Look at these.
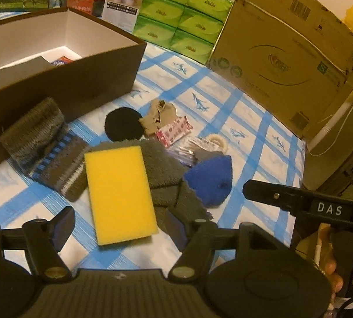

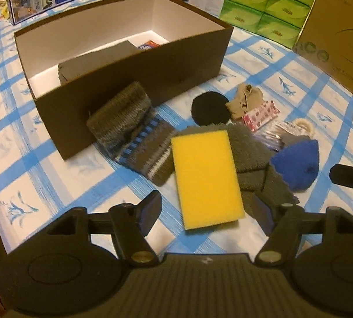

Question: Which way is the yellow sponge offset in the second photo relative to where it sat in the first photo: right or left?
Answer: Right.

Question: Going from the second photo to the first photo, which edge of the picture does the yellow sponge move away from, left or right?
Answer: Right.

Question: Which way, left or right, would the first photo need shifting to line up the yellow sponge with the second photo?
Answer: Right.

